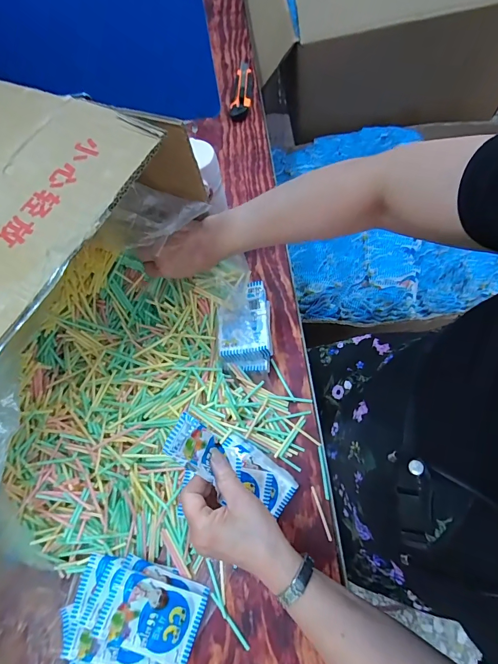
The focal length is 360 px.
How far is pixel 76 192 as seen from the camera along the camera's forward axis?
0.325m

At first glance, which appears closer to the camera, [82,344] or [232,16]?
[82,344]

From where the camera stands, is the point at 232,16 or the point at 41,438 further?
the point at 232,16

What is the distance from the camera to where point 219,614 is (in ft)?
1.380

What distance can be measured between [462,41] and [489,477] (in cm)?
97.6

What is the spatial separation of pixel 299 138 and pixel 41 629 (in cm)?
124.9

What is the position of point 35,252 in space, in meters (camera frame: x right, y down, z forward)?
(-0.177, -0.066, 0.300)

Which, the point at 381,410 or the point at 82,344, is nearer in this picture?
the point at 381,410

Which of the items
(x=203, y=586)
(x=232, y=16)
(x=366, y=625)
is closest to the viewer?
(x=366, y=625)

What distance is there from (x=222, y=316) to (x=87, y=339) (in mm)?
194

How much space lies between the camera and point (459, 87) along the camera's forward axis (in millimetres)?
926

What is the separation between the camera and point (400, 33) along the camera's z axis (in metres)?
0.753

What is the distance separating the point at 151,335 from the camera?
525mm

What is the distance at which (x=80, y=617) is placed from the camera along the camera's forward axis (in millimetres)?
400

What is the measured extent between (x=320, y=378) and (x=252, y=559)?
11.25 inches

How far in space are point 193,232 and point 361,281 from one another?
0.415 metres

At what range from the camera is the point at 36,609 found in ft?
1.390

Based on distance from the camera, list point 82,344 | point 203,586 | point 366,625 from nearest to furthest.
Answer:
point 366,625
point 203,586
point 82,344

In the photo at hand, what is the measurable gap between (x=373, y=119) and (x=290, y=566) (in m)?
1.145

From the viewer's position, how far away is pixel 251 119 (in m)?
0.743

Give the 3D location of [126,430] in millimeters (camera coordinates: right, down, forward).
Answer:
(-154, 123, 454)

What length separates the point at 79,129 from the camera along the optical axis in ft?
1.158

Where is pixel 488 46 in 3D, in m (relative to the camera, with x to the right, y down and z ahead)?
(0.537, -0.640, 0.811)
